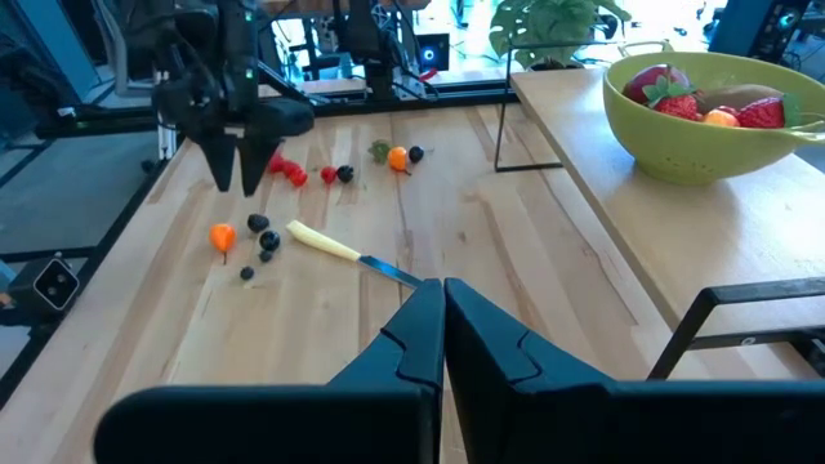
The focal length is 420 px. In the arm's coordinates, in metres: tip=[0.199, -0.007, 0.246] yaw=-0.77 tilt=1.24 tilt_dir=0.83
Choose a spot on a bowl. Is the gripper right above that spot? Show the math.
Bowl: at (689, 152)
Where the gripper would land: below the picture
Offset right in the picture: about 0.176 m
Offset up in the picture: about 0.182 m
Picture right, in the arm's axes = (cos(yaw), sin(yaw)) = (cos(-0.77), sin(-0.77)) = (0.718, -0.696)
Picture up, in the arm's axes = (-sin(yaw), cos(yaw)) = (0.696, 0.718)
Move = offset right * picture right + offset up * picture up = 0.176 * (0.718, -0.696) + 0.182 * (0.696, 0.718) = (0.253, 0.008) m
Target = tip + move = (0.199, -0.007) + (0.253, 0.008) = (0.452, 0.001) m
Length of the move = sqrt(0.253^2 + 0.008^2) = 0.253 m
Lined up (within 0.02 m)? 0.253 >= 0.02, so no
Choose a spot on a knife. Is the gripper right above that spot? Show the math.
Knife: at (311, 237)
Where the gripper would land: below the picture
Offset right in the picture: about -0.151 m
Offset up in the picture: about 0.316 m
Picture right, in the arm's axes = (cos(yaw), sin(yaw)) = (cos(-0.77), sin(-0.77)) = (0.718, -0.696)
Picture up, in the arm's axes = (-sin(yaw), cos(yaw)) = (0.696, 0.718)
Move = offset right * picture right + offset up * picture up = -0.151 * (0.718, -0.696) + 0.316 * (0.696, 0.718) = (0.112, 0.332) m
Target = tip + move = (0.199, -0.007) + (0.112, 0.332) = (0.311, 0.325) m
Length of the move = sqrt(0.112^2 + 0.332^2) = 0.350 m
Lined up (within 0.02 m)? 0.350 >= 0.02, so no
